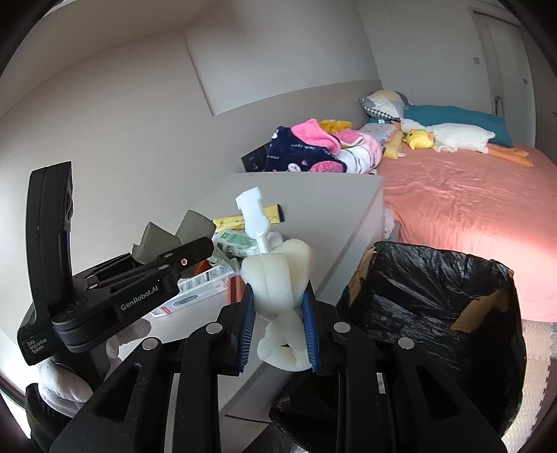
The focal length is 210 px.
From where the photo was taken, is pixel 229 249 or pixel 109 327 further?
pixel 229 249

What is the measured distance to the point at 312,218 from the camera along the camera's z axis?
0.366 m

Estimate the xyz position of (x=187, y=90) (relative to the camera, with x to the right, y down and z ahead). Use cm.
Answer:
(-28.1, -44.4, 50.3)

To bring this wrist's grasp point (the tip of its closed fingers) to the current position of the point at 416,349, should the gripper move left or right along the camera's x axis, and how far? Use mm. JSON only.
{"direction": "right", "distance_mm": 51}

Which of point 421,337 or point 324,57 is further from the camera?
point 324,57

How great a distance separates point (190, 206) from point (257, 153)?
0.332 m

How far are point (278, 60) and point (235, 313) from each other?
41.67 inches

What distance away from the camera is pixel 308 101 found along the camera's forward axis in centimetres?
95.4

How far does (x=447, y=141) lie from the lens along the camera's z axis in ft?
3.267

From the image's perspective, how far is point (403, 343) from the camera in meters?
0.064

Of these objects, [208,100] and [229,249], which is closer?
[229,249]

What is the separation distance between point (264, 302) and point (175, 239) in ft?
0.312

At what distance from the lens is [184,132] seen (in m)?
0.541

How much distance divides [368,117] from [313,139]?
1.405m

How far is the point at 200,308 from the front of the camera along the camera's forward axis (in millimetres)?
276

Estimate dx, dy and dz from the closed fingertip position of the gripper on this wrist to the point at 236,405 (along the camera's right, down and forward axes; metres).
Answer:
(-0.046, 0.144, 0.041)

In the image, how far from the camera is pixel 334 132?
31.91 inches

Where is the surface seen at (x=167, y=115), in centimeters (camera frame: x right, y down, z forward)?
(-32.0, -34.4, 48.5)

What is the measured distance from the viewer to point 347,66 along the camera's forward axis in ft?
4.097

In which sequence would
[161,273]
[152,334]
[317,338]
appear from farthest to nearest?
[152,334] > [161,273] > [317,338]

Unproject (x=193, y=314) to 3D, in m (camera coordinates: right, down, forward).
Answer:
(-0.120, 0.112, 0.270)

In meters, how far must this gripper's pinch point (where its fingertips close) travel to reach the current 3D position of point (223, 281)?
0.170

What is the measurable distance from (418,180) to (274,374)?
3.323ft

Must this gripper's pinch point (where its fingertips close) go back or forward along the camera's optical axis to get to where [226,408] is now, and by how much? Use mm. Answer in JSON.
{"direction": "forward", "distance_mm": 31}

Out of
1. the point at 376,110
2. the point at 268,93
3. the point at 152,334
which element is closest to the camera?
the point at 152,334

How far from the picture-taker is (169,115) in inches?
19.21

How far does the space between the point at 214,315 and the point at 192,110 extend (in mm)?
589
